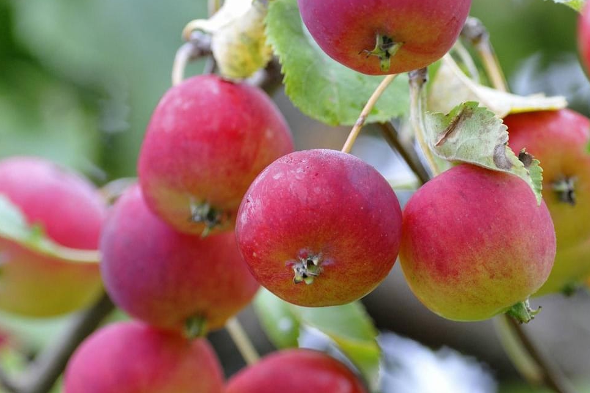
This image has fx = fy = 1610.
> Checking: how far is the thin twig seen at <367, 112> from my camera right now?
28.7 cm.
